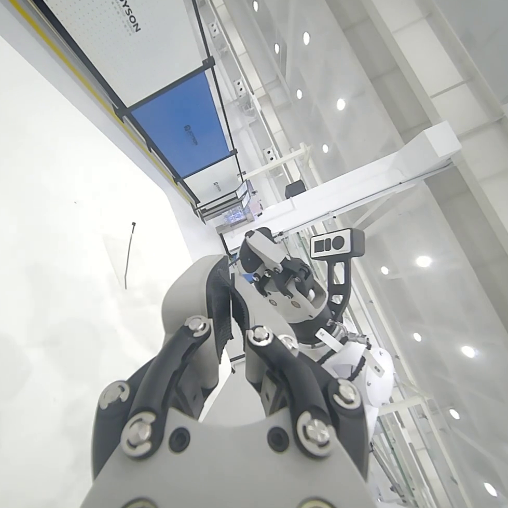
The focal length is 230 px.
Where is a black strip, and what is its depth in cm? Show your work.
Pixel: (208, 63)
Edges: (131, 111), (213, 60)
Apparent size = sqrt((213 - 131)^2 + (111 - 60)^2) = 97 px
Actual size ≈ 79.6 cm
Distance = focal length * actual size / apparent size = 230 * 79.6 / 97 = 188.7 cm
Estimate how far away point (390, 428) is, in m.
4.347
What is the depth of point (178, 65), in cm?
178.9
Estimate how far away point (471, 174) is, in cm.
216.1
